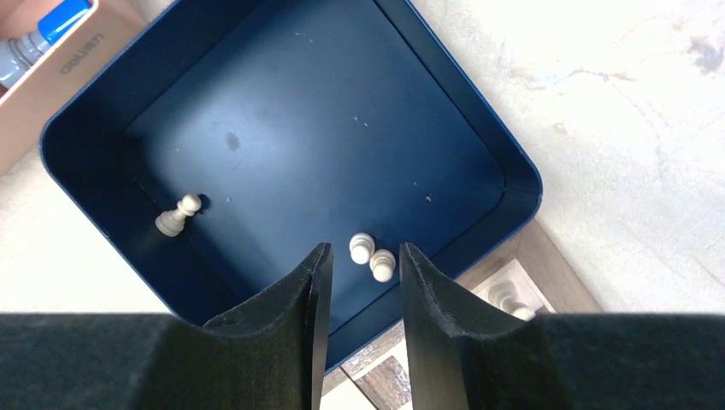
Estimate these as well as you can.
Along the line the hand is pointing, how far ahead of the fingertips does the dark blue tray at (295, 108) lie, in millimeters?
108 mm.
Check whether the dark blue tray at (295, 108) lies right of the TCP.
Nope
